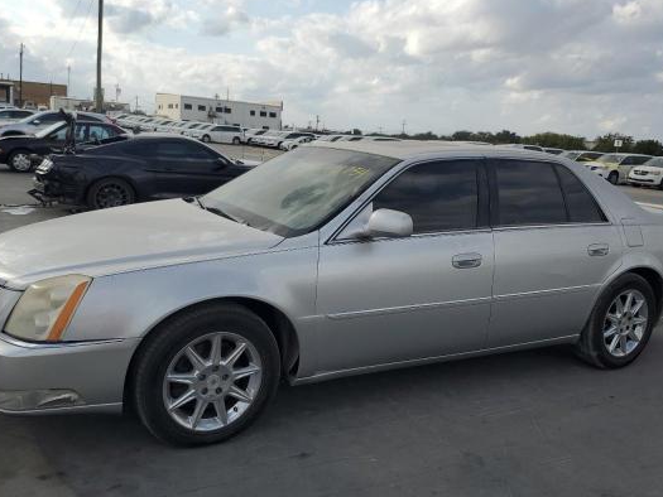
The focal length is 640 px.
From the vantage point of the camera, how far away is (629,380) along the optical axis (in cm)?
455

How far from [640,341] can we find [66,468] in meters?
4.00

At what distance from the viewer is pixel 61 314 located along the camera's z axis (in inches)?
114

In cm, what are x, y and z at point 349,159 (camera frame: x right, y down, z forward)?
(12, -58, 415)

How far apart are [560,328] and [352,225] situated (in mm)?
1795

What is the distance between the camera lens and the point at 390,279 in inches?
142

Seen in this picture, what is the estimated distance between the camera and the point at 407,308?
368 centimetres

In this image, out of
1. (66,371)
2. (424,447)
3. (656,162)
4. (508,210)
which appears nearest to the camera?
(66,371)

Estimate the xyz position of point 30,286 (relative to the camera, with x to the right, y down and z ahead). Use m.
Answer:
(-1.40, 0.18, 2.96)

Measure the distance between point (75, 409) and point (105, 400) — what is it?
0.45 ft

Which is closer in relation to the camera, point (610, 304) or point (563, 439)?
point (563, 439)

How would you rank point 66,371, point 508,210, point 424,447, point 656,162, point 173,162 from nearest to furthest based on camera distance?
1. point 66,371
2. point 424,447
3. point 508,210
4. point 173,162
5. point 656,162

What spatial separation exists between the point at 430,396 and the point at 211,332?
1604 millimetres

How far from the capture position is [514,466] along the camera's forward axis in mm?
3278

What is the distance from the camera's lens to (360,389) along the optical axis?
4120mm

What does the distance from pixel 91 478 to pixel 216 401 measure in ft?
2.20

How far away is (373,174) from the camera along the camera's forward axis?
384 cm

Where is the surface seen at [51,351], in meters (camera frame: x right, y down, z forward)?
(-1.25, 0.46, 2.85)

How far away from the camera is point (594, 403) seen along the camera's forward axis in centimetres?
411

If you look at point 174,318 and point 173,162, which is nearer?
point 174,318

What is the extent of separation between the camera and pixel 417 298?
370 centimetres

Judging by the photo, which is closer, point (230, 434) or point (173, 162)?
point (230, 434)

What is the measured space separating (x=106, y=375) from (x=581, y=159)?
110ft
